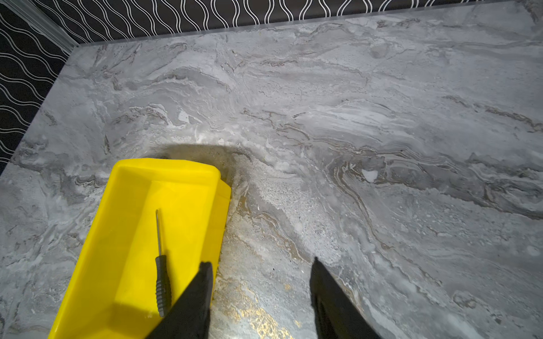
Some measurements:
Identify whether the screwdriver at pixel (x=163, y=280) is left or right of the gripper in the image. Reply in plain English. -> Compared with the jaws, the screwdriver at pixel (x=163, y=280) is off to the left.
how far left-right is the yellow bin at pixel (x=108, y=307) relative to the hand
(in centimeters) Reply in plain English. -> To be in line with the yellow bin at pixel (x=108, y=307), the fingertips should slide 23.9 cm to the left.
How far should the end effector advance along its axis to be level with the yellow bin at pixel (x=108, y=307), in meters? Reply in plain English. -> The axial distance from the jaws to the yellow bin at pixel (x=108, y=307) is 0.104 m.
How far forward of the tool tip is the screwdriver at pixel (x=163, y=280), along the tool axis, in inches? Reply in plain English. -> The forward distance from the fingertips along the gripper's pointing direction to the screwdriver at pixel (x=163, y=280) is 4.5 in.
